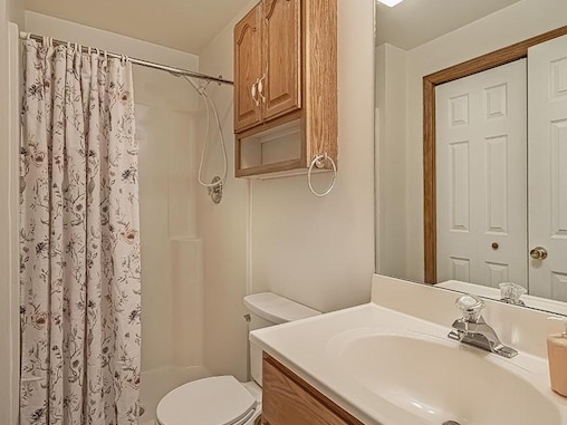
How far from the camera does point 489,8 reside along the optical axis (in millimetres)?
922

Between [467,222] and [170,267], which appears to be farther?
[170,267]

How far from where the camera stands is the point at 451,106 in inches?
39.7

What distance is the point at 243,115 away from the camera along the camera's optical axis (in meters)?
1.47

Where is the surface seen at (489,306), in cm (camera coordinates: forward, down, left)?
(90, 25, -53)

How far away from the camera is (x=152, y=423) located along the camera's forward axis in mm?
1720

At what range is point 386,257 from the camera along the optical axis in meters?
1.17

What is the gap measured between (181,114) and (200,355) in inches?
68.6

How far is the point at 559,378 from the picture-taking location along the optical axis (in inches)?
25.6

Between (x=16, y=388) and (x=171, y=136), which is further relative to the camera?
(x=171, y=136)

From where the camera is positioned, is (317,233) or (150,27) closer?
(317,233)

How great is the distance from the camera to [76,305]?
4.37 feet

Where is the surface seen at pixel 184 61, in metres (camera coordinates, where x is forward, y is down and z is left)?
(2.31, -1.09, 0.72)

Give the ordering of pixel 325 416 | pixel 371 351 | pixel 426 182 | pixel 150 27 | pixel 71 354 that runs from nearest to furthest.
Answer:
1. pixel 325 416
2. pixel 371 351
3. pixel 426 182
4. pixel 71 354
5. pixel 150 27

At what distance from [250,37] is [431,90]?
0.80 m

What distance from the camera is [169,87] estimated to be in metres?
2.19

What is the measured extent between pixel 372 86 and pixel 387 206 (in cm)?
43

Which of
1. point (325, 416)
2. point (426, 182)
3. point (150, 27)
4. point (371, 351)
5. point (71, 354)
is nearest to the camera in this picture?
point (325, 416)

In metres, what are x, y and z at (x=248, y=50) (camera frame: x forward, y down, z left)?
(1.43, -0.71, 0.16)

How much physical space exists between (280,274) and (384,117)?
85cm

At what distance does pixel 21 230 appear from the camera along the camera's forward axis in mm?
1229

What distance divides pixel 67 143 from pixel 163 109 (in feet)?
3.14

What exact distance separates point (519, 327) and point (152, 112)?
2.20 metres
